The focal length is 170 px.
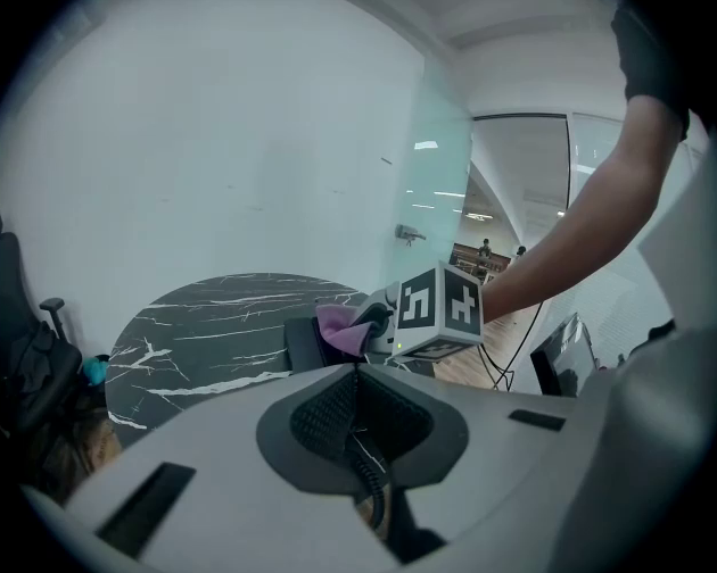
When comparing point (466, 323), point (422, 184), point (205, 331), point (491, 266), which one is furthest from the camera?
point (491, 266)

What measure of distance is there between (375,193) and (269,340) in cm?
91.0

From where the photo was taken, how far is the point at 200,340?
28.1cm

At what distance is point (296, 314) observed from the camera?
476 millimetres

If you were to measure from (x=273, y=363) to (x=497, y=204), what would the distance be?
425.7 cm

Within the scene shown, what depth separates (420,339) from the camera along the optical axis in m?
0.135

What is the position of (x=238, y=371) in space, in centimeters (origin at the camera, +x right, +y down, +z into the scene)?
(-21.4, 15.4, 25.3)

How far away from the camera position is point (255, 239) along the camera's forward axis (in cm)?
66.5

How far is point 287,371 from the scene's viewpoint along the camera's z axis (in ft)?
0.944

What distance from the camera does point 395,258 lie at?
116.0 cm

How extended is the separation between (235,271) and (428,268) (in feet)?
2.580

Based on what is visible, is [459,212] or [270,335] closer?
[270,335]

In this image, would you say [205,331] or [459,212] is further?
[459,212]

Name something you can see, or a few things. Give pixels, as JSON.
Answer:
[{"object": "black coiled cord", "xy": [373, 496]}]

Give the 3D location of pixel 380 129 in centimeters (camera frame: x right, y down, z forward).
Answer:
(13.2, -90.7, 77.2)

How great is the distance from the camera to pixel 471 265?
11.905ft

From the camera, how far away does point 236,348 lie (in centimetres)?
29.8

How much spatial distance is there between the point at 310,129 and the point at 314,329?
875 mm
